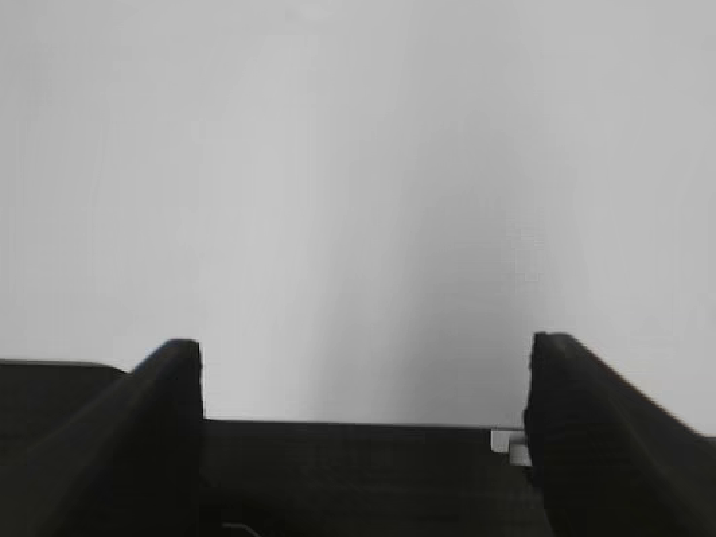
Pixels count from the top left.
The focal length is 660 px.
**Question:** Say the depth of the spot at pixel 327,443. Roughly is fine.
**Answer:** Estimated at 91 cm.

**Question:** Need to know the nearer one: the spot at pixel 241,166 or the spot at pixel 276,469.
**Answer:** The spot at pixel 241,166 is nearer the lens.

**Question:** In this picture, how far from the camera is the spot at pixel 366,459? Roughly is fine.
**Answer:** 91 cm, roughly.

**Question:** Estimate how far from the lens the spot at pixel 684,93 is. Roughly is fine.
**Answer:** I'd say 34 cm.

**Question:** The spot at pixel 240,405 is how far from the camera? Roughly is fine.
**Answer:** The depth is 31 cm.

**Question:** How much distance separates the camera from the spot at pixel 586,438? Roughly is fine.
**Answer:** That's 9 cm.

